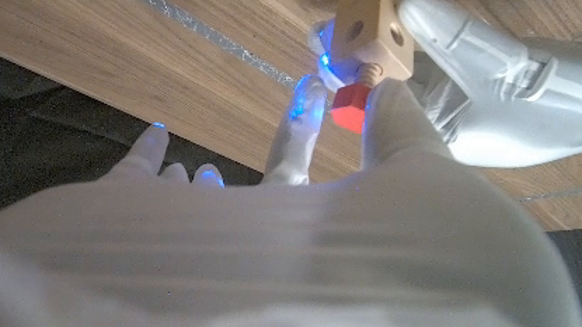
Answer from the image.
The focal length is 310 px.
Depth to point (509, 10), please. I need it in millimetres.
317
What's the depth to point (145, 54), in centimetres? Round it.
38
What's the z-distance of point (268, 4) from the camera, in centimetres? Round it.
32
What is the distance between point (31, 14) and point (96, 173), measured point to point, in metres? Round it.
0.23
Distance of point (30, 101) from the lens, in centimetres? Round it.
43
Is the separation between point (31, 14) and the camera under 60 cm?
yes
